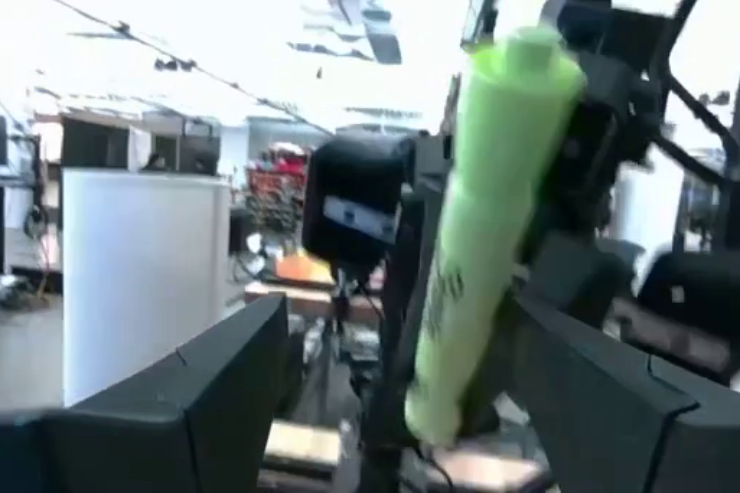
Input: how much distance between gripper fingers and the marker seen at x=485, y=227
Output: approx. 1.2 inches
